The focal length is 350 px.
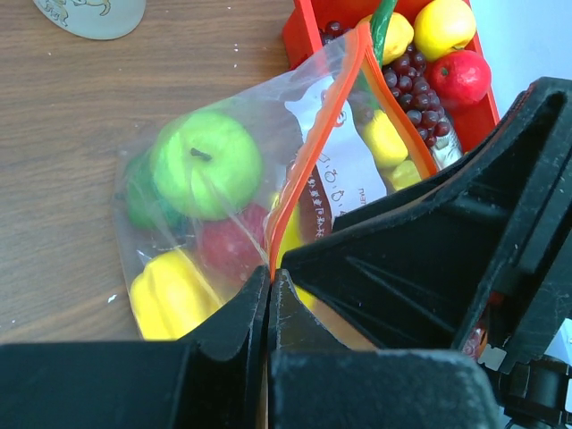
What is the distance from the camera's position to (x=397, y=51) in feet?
1.475

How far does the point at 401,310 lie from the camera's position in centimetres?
13.1

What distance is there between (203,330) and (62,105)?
328 millimetres

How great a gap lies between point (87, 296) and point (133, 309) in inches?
1.93

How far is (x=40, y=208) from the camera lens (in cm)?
30.1

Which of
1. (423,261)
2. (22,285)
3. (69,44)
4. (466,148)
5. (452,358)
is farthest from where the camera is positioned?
(466,148)

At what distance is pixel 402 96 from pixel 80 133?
372mm

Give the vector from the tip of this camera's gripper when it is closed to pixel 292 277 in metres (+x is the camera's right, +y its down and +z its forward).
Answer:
(0.009, 0.003, 0.009)

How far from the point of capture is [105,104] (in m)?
0.333

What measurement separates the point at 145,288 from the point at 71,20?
246 mm

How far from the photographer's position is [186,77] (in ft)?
1.220

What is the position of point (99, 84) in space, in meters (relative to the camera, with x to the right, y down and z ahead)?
(-0.185, -0.128, 0.332)

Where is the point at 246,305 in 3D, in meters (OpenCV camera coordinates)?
(-0.013, 0.025, 0.100)

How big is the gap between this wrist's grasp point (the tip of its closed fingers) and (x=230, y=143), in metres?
0.118

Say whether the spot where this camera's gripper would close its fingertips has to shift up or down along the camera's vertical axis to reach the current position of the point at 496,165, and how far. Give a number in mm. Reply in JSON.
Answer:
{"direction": "up", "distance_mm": 39}

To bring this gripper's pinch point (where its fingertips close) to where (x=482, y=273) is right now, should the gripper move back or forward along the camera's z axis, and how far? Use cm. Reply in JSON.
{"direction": "back", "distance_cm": 4.2}

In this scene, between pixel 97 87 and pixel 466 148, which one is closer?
pixel 97 87

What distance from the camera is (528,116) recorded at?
8.8 cm

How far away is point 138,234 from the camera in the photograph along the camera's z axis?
32.3 cm

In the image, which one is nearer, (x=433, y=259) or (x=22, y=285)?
(x=433, y=259)

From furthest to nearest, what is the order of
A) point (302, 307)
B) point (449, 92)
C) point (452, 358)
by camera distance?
point (449, 92) > point (302, 307) > point (452, 358)

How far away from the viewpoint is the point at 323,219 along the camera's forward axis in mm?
195

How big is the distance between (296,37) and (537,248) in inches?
14.80

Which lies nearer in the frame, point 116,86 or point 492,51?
point 116,86

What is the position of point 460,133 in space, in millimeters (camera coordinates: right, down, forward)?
(260, -129, 531)

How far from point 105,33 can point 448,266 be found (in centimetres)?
36.7

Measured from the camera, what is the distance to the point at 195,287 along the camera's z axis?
0.282 m
